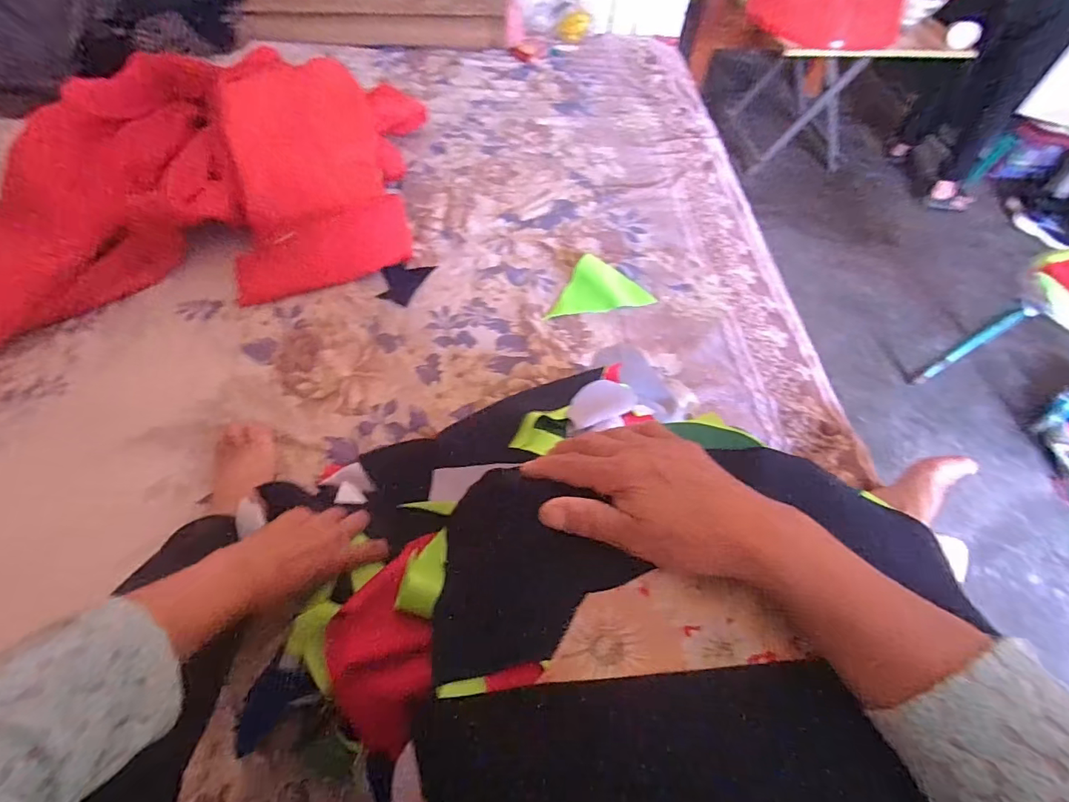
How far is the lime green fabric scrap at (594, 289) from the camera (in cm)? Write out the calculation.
Edge pixels: (546, 314), (656, 302)
Physical span: about 18.5 cm
Apparent span = sqrt((656 - 546)^2 + (314 - 302)^2) = 111 px
Focal length: about 500 px
Depth = focal length * physical span / apparent span = 500 * 18.5 / 111 = 83.3 cm
